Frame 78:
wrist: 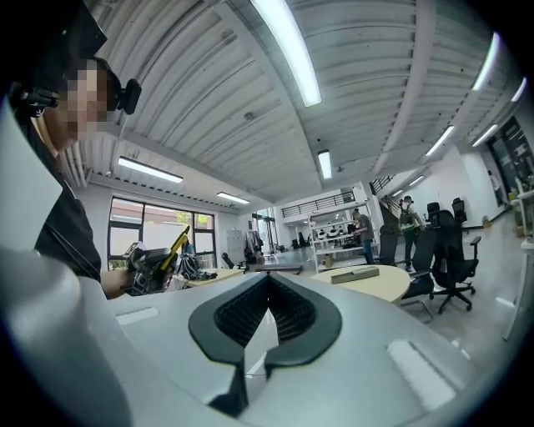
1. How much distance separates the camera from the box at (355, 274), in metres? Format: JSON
{"answer_m": 0.96}
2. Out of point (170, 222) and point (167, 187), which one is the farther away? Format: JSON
{"answer": "point (170, 222)"}
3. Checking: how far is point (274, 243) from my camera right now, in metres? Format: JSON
{"answer_m": 6.31}
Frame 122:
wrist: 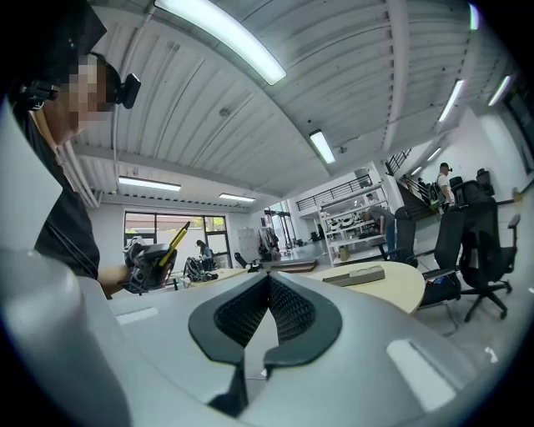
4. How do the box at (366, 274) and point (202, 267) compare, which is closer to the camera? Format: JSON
{"answer": "box at (366, 274)"}
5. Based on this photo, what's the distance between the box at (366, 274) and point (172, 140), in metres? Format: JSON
{"answer_m": 2.82}
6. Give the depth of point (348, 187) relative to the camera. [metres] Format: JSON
{"answer_m": 8.19}
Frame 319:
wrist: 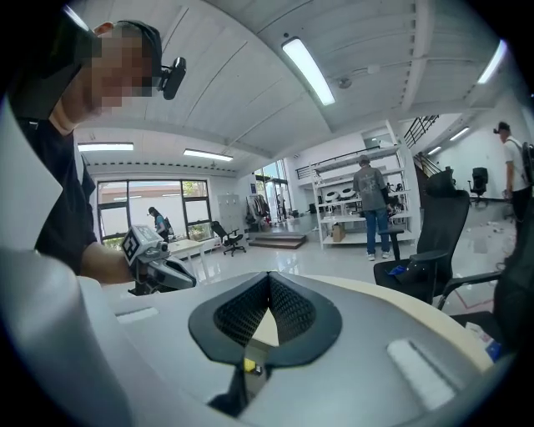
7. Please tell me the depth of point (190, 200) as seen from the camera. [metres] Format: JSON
{"answer_m": 4.02}
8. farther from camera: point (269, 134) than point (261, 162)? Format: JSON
{"answer": false}
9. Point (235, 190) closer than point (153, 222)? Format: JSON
{"answer": false}
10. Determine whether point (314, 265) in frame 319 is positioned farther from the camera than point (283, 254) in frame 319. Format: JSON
{"answer": false}
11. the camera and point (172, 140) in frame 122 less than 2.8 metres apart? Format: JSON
{"answer": true}
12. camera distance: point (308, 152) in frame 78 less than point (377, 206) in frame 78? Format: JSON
{"answer": true}
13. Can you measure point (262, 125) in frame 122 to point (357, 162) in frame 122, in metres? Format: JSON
{"answer_m": 3.29}
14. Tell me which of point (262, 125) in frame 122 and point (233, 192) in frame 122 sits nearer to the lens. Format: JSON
{"answer": "point (262, 125) in frame 122"}
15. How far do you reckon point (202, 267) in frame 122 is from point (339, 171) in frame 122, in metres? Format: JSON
{"answer_m": 4.54}
